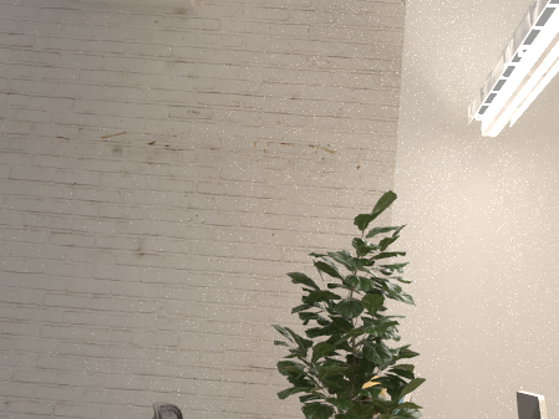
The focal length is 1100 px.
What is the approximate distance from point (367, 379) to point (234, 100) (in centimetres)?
263

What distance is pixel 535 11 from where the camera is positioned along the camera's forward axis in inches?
139

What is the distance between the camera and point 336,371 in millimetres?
3057

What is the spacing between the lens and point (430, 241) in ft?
17.9

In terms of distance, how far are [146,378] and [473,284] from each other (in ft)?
5.50

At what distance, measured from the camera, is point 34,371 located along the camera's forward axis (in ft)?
17.9

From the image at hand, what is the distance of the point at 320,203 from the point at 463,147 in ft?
2.54

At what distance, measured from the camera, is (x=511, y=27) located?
5.58 m

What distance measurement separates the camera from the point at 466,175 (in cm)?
550

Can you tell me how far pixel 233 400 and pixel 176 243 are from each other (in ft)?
2.72

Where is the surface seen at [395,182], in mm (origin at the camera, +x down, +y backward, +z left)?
(-137, -5507, -580)

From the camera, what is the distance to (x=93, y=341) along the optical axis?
18.0 feet

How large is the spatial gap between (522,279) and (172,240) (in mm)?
1746

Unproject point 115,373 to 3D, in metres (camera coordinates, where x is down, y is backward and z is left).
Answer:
(0.80, -5.45, 0.80)

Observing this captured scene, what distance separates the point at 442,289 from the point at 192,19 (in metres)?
1.87

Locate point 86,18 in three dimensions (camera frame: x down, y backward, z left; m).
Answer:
(-0.98, -5.68, 0.98)

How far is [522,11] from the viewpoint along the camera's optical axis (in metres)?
5.59

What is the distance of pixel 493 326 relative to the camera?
5399mm
